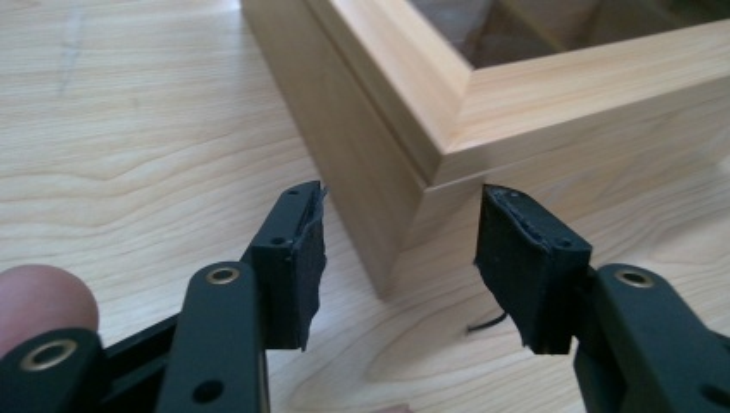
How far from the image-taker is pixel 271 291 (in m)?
0.076

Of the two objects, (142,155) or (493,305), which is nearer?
(493,305)

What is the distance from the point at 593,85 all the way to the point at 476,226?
56 millimetres

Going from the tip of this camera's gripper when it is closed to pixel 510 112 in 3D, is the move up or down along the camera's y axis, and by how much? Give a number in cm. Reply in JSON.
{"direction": "up", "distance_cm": 3.3}

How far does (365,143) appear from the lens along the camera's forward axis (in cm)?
12.5

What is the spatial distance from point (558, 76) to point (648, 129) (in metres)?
0.048

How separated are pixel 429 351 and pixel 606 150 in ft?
0.319

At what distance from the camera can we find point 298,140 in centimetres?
19.7

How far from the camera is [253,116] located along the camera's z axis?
0.203 m

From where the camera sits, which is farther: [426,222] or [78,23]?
[78,23]

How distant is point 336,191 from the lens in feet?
0.547

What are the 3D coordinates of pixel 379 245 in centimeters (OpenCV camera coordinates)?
(0.5, 1.4, 13.7)

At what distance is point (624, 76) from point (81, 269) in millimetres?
205

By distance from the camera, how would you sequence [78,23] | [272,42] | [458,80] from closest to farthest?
[458,80], [272,42], [78,23]

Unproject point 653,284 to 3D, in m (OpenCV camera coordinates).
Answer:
(0.050, 0.013, 0.064)

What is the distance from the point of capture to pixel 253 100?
8.26 inches

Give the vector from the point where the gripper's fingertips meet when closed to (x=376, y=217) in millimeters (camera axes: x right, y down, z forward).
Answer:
(-6, -4, 19)

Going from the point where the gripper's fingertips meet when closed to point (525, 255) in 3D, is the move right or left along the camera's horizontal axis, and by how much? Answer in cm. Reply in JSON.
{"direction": "right", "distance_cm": 2.4}

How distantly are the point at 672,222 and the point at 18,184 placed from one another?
0.314 metres

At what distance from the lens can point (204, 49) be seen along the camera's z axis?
0.756 feet

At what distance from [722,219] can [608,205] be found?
69mm

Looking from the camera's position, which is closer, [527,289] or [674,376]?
[674,376]

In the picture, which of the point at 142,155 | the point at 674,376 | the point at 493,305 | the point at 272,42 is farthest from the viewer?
the point at 272,42

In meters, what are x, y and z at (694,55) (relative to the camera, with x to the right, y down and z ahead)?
(0.114, -0.052, 0.129)

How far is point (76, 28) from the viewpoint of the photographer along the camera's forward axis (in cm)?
22.7

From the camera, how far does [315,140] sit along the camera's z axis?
0.176 metres

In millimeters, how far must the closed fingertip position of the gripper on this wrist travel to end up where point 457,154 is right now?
33
